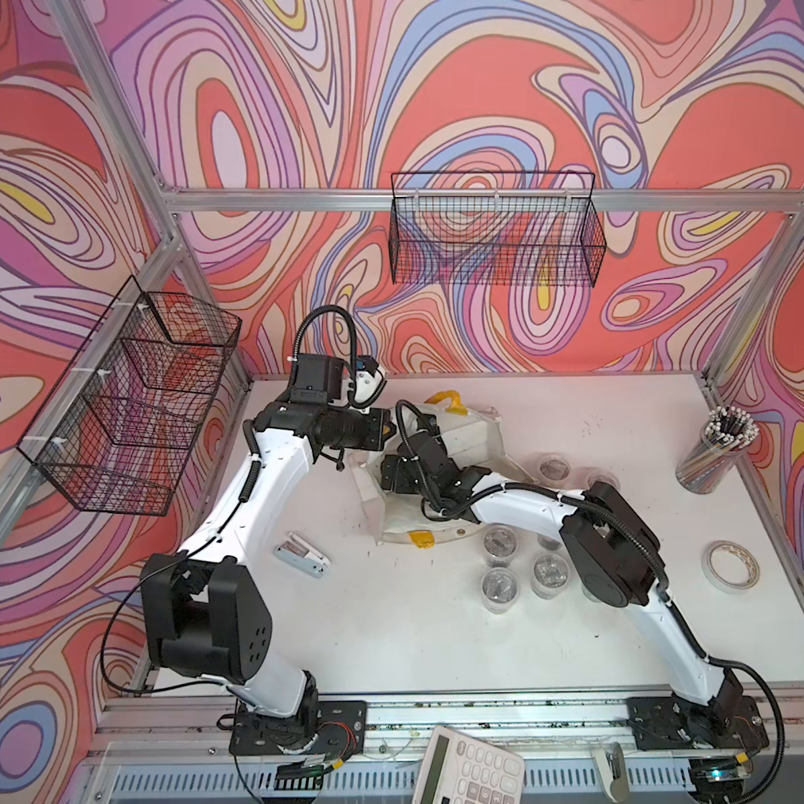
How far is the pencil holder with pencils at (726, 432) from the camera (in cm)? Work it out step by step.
Physical span ≈ 10.3 cm
Edges: (706, 452), (745, 412)
Apparent span = √((745 − 706)² + (452 − 412)²) = 56 px
Focal length ≈ 490 px
Distance = focal length × physical span ÷ apparent span = 490 × 10.3 ÷ 56 = 90.1 cm
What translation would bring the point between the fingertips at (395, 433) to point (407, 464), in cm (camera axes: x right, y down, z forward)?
2.7, 4.8, -7.2
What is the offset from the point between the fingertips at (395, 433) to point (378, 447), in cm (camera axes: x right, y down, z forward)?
-1.1, 1.9, -10.9
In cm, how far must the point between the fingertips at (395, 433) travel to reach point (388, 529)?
16.4
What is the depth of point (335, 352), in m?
1.20
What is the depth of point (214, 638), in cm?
43.8
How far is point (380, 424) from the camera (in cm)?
73.9
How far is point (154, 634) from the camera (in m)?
0.45
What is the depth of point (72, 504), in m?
0.68
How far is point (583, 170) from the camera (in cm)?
90.1
